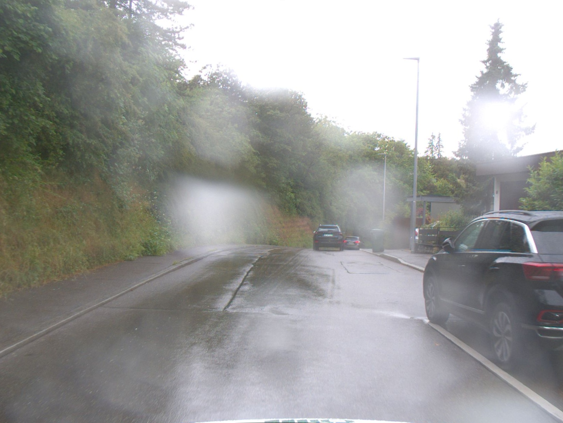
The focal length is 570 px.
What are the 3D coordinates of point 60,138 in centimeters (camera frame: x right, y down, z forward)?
(-504, -159, 1294)

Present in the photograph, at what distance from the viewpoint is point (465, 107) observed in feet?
72.3

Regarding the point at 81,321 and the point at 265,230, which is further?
the point at 265,230

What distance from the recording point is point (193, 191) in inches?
1198

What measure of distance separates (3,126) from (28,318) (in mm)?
4240

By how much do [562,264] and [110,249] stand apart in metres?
12.0

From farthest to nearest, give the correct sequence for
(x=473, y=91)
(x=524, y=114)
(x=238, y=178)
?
(x=238, y=178)
(x=473, y=91)
(x=524, y=114)

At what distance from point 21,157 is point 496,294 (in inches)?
371

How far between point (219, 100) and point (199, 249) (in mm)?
27317

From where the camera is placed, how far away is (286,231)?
202 ft

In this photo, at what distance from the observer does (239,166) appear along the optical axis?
4707 cm

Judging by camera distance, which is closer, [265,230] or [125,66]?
[125,66]

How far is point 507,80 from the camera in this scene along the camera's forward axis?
21348mm

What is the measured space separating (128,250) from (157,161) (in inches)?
209

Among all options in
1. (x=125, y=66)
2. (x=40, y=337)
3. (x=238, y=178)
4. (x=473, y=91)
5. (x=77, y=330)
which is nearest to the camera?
(x=40, y=337)

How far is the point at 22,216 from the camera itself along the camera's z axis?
10592 millimetres

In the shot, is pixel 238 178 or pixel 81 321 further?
pixel 238 178

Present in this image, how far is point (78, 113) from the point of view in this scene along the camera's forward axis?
1324 cm

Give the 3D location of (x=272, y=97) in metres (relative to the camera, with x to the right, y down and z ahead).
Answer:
(-0.87, -10.94, 57.02)

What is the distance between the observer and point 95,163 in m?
13.7

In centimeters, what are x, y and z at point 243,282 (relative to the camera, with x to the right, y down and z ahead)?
(-86, 152, 1281)

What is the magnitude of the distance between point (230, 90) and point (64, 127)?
4034cm

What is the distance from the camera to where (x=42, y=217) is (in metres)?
11.3
